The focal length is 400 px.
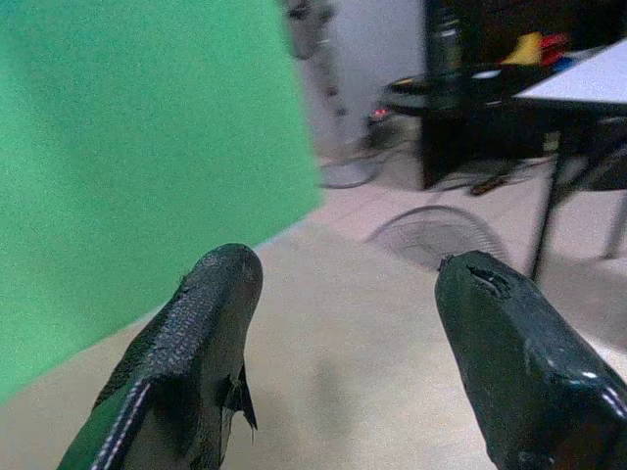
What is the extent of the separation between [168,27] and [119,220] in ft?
0.529

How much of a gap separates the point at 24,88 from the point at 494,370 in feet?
1.081

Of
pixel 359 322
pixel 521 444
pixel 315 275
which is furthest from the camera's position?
pixel 315 275

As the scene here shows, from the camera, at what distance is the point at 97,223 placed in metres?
0.325

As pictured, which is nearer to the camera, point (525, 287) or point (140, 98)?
point (525, 287)

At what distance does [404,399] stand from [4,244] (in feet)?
0.991

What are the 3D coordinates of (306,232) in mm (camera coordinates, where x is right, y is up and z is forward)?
(-11, 7, 445)

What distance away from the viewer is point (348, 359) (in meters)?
0.280

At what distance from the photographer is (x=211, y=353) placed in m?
0.065

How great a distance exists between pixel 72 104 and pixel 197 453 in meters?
0.304

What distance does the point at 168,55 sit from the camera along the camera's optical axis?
1.039ft

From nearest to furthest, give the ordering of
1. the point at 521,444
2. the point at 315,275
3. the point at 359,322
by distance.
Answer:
1. the point at 521,444
2. the point at 359,322
3. the point at 315,275

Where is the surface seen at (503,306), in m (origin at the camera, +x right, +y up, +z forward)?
(0.033, -0.012, 0.070)

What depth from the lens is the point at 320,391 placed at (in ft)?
0.861

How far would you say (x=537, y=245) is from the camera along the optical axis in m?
0.812

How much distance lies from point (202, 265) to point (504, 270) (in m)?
0.062

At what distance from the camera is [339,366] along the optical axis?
277mm

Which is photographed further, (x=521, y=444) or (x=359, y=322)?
(x=359, y=322)

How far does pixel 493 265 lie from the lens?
8.3 centimetres

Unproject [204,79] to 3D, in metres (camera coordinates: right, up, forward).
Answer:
(-0.096, 0.137, 0.340)

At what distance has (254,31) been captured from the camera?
354 mm

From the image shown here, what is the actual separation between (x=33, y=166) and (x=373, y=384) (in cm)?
28.5

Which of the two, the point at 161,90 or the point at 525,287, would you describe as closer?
the point at 525,287
